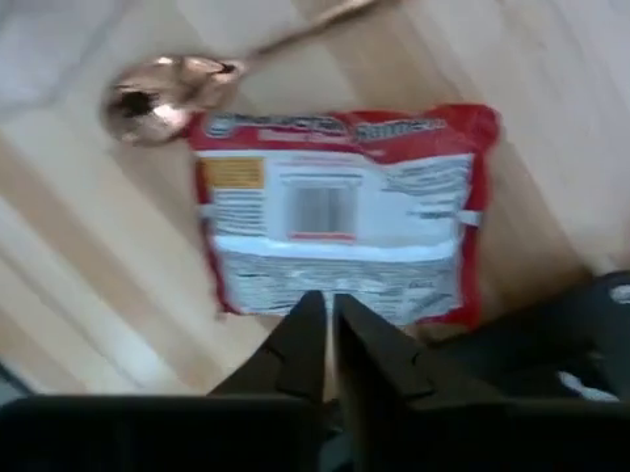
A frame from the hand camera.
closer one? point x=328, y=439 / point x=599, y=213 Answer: point x=599, y=213
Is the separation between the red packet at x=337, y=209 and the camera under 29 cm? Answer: Yes.
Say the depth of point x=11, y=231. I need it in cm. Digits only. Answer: 27.4
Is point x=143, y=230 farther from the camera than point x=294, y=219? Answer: Yes.
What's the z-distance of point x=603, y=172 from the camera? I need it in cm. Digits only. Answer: 19.8
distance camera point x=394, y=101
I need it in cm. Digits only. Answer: 19.9
